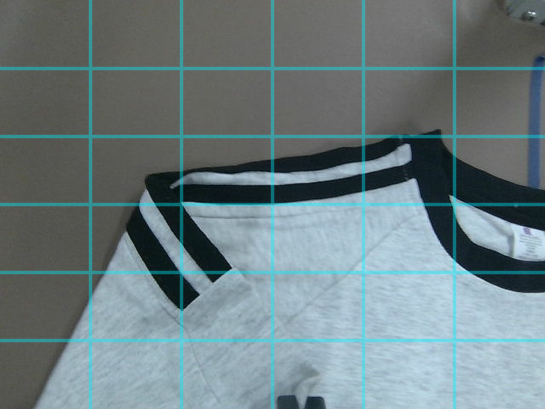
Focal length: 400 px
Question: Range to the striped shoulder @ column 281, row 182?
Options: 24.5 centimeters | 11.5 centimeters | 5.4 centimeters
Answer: 24.5 centimeters

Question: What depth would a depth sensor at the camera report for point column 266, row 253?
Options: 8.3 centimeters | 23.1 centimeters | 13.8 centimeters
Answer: 23.1 centimeters

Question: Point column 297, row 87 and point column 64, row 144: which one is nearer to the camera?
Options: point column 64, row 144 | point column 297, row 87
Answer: point column 64, row 144

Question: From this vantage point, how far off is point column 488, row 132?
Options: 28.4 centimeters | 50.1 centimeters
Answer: 28.4 centimeters

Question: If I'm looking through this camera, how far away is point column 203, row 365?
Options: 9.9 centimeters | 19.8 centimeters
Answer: 19.8 centimeters

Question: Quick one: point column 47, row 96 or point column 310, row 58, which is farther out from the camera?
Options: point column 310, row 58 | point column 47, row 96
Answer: point column 310, row 58

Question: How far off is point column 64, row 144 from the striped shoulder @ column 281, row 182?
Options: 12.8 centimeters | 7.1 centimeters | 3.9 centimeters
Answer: 12.8 centimeters

